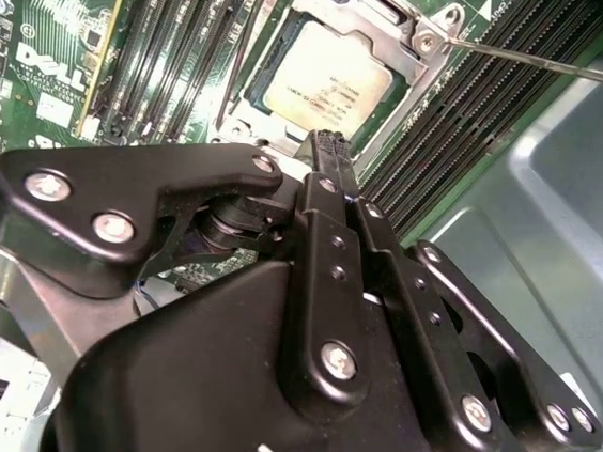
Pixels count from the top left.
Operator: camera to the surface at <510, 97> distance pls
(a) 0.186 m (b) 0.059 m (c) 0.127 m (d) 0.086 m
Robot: (a) 0.186 m
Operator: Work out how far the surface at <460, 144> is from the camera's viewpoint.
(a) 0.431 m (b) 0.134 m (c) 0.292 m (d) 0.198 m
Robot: (d) 0.198 m
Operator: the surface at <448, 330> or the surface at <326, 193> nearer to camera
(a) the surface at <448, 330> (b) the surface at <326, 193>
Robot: (a) the surface at <448, 330>
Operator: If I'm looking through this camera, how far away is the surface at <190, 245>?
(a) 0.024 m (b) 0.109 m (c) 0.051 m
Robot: (b) 0.109 m
